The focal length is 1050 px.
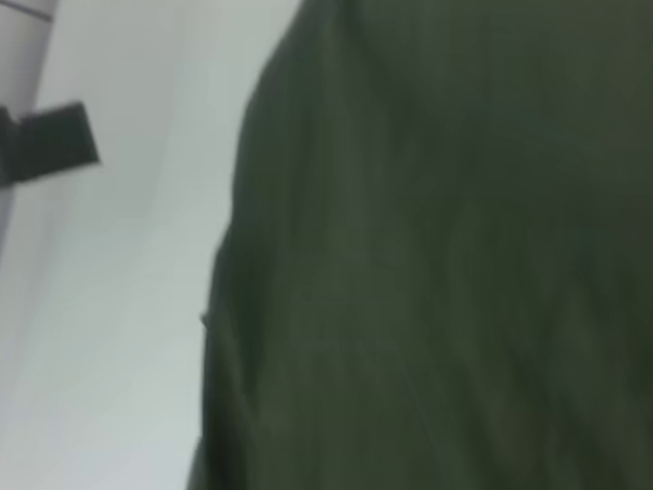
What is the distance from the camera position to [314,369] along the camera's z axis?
31.1cm

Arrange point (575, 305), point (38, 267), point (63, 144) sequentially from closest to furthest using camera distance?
point (575, 305) → point (63, 144) → point (38, 267)

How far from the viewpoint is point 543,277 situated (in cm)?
26.0

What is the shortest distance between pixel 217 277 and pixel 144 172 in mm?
181

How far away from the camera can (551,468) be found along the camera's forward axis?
242 millimetres

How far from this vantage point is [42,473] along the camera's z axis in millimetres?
533

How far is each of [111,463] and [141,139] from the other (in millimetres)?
158

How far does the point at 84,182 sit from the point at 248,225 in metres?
0.264

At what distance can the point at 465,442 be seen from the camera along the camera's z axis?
265 mm

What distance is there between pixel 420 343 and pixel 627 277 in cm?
6.8

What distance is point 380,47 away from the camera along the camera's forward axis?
313 millimetres

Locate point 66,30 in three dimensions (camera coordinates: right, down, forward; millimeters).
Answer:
(-158, -130, 648)

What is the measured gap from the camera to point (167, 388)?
0.438 meters

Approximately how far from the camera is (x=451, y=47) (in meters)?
0.305

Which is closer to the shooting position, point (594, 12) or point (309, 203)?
point (594, 12)

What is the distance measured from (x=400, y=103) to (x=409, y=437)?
0.097 metres

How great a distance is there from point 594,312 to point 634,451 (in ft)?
0.107

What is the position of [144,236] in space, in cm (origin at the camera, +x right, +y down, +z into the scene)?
(-8.5, -0.4, 49.0)

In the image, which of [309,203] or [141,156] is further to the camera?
[141,156]

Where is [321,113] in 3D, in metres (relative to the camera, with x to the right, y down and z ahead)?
(-0.002, -0.039, 0.316)

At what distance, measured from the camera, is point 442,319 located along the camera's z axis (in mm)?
284

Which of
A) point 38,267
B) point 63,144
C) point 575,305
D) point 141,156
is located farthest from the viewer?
point 38,267

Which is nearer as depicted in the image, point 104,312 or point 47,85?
point 104,312
